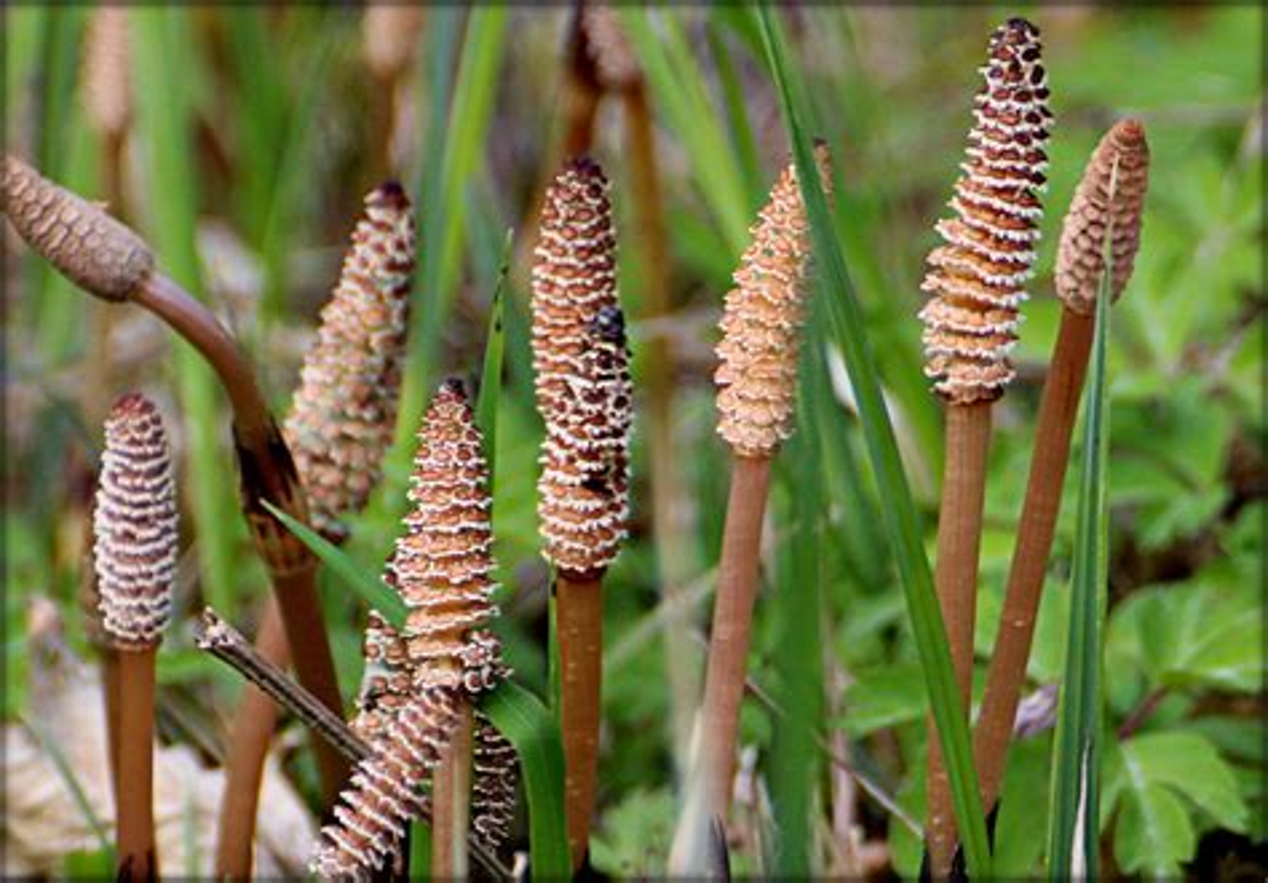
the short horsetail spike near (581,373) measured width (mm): 7
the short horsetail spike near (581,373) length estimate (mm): 31
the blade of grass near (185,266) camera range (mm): 365
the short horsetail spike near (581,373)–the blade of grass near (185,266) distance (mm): 145
